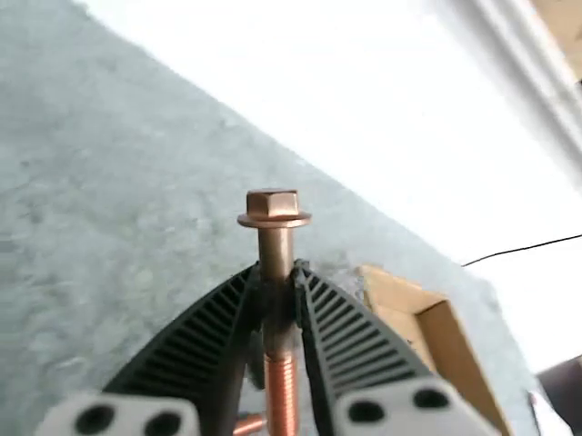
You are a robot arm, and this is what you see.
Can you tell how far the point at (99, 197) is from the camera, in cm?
25.0cm
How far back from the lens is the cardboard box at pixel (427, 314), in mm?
445mm
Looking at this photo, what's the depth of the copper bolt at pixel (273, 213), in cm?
10.7cm
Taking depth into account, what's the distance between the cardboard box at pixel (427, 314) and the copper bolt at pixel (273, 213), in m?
0.385m
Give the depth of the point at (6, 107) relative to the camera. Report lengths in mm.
241mm
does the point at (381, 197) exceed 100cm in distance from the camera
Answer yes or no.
no
